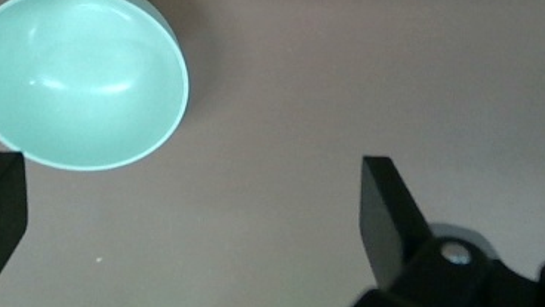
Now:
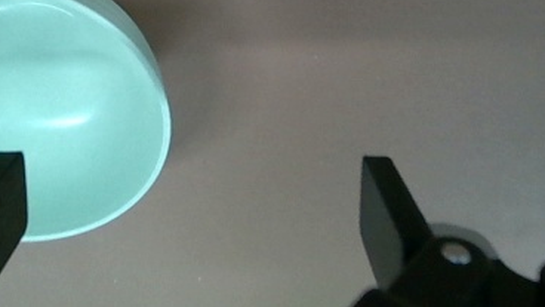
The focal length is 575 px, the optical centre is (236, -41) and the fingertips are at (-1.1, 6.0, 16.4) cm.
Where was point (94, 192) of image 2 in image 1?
[127, 138]
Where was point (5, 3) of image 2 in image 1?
[73, 4]
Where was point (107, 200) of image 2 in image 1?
[136, 145]
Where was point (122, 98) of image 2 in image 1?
[152, 74]
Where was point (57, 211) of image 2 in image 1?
[99, 150]
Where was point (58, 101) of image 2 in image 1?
[107, 74]
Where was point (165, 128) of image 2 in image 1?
[183, 92]
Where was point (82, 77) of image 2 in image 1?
[124, 58]
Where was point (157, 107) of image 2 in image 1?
[178, 79]
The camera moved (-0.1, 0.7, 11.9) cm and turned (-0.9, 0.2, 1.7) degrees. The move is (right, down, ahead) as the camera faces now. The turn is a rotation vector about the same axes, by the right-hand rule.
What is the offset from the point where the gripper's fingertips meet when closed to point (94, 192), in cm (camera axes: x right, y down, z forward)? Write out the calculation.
Match in image 1: (127, 138)
Lens distortion: small
Corrected for the turn = (127, 138) rotated by (0.9, -0.2, -1.7) degrees = (131, 131)
Shift in y = 131 - 192 = -61 px
Pixels from centre = 131 - (-41) = 172 px
Depth = (focal length * move down - pixels from centre * move ahead) / shift = (575 * 0.7 - 172 * 11.9) / (-61) = (402.5 - 2046.8) / (-61) = -1644.3 / (-61) = 27.0 cm
Right of the camera = (x - centre x) * depth / focal length = (94 - 236) * 27.0 / 575 = -6.7 cm
Down from the camera = (y - centre y) * depth / focal length = (192 - (-41)) * 27.0 / 575 = 10.9 cm
From the fingertips = (right, down, depth) - fingertips = (-6.7, 10.9, 27.0) - (-1.1, 6.0, 16.4) = (-5.6, 4.9, 10.6) cm
Would closing now pinch that exact spot? no
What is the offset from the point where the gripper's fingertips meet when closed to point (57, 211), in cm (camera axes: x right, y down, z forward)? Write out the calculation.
Match in image 1: (99, 150)
Lens distortion: small
Corrected for the turn = (99, 150) rotated by (0.9, -0.2, -1.7) degrees = (103, 144)
Shift in y = 144 - 211 = -67 px
Pixels from centre = 144 - (-41) = 185 px
Depth = (focal length * move down - pixels from centre * move ahead) / shift = (575 * 0.7 - 185 * 11.9) / (-67) = (402.5 - 2201.5) / (-67) = -1799 / (-67) = 26.9 cm
Right of the camera ≈ -8.5 cm
Down from the camera ≈ 11.9 cm
From the fingertips = (right, down, depth) - fingertips = (-8.5, 11.9, 26.9) - (-1.1, 6.0, 16.4) = (-7.4, 5.9, 10.5) cm
Would closing now pinch that exact spot? no
